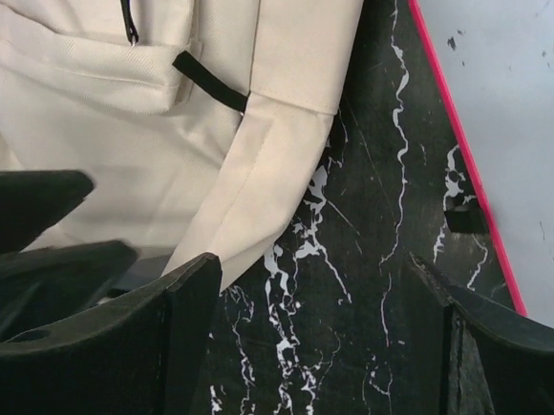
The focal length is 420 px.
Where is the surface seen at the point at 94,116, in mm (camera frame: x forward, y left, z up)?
(278, 114, 57)

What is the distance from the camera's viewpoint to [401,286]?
10.29 inches

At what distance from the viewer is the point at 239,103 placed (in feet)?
0.762

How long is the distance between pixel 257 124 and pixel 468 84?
11.0 cm

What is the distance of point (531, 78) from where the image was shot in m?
0.150

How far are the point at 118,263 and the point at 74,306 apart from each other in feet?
0.077

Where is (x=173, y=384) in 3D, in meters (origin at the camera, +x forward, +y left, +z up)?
(0.106, 0.025, -0.044)

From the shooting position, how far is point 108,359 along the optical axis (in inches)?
3.00

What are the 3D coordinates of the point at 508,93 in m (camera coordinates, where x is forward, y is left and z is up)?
(0.163, -0.097, 0.048)

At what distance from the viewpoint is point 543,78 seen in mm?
145

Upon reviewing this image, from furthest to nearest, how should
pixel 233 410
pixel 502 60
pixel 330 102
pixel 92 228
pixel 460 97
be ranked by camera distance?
1. pixel 233 410
2. pixel 92 228
3. pixel 330 102
4. pixel 460 97
5. pixel 502 60

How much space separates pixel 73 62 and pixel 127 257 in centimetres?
11.7

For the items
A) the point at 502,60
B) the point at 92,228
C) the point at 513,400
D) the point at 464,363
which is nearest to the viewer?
the point at 513,400

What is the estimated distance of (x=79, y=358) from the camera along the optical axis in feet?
0.223

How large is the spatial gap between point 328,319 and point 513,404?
9.68 inches

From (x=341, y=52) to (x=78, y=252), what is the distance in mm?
150

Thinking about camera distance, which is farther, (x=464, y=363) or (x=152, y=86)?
(x=152, y=86)

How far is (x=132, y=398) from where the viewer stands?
0.085 metres

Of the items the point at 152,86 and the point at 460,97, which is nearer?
the point at 460,97

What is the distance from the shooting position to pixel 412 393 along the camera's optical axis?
0.275m

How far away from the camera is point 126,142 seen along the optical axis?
0.275 m

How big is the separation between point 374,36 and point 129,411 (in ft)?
0.732
